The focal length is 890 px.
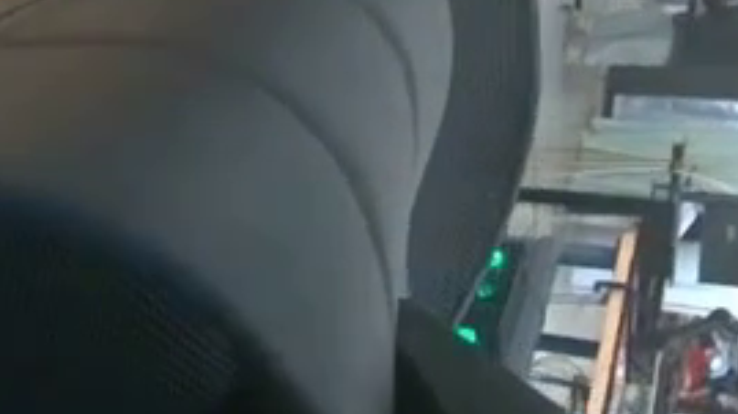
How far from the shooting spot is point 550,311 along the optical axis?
3.754m

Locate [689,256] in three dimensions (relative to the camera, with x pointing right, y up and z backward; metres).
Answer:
(1.243, -0.193, -3.705)

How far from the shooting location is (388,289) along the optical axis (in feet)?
0.314

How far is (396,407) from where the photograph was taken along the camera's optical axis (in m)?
0.085

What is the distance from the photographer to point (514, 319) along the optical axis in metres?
3.550

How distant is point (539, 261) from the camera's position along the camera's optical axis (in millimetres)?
3626

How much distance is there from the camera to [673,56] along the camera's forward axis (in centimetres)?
460.6

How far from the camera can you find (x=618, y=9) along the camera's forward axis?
4.747 metres

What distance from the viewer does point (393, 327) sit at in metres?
0.091

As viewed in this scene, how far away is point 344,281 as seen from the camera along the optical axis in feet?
0.282

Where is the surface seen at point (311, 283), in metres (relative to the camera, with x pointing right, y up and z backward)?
(-0.005, -0.007, -0.081)

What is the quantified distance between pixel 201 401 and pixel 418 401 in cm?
2.0

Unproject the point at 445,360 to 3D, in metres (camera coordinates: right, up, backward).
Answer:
(0.007, -0.014, -0.084)
